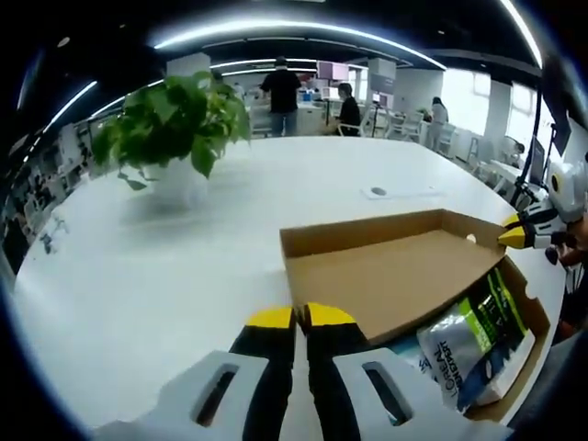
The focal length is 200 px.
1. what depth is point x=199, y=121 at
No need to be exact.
29 centimeters from the camera.
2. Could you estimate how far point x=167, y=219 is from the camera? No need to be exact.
Roughly 36 centimeters.
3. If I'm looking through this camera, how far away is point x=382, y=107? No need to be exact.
It's about 309 centimeters away.
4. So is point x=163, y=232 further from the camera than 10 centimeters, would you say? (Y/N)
Y
